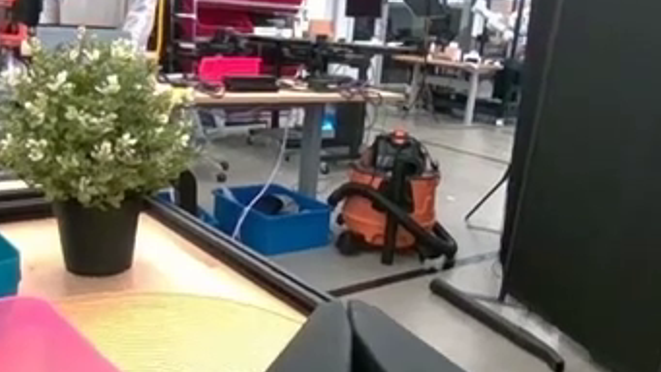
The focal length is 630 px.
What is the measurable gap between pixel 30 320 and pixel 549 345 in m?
2.03

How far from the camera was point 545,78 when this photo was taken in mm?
2337

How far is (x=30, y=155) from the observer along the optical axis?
1.558ft

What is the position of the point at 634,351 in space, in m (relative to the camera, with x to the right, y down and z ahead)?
(0.881, 0.486, 1.872)

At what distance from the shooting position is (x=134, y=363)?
42.5 cm

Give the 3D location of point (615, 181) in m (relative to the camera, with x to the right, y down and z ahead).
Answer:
(0.857, -0.011, 1.972)

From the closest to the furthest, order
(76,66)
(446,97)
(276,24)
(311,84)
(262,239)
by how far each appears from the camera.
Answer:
(76,66) < (262,239) < (311,84) < (276,24) < (446,97)

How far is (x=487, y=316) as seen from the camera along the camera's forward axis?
7.510 feet

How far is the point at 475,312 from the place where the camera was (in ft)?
7.67

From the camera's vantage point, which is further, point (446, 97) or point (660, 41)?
point (446, 97)

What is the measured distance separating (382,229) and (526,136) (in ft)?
2.32

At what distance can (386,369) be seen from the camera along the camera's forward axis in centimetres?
7.8

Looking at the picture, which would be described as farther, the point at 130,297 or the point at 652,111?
the point at 652,111

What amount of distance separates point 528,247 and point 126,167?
2099 mm

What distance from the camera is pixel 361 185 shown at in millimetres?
2773

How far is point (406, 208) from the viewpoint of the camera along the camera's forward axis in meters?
2.75

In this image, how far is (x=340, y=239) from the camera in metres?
2.86

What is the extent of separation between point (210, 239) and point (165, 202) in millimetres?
110

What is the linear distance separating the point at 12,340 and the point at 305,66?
3.28 m

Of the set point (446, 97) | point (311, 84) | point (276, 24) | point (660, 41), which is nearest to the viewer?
point (660, 41)

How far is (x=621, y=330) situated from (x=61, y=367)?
6.278 feet

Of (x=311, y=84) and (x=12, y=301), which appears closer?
(x=12, y=301)

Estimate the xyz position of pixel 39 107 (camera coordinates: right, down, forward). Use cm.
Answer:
(-23.0, -6.2, 48.0)
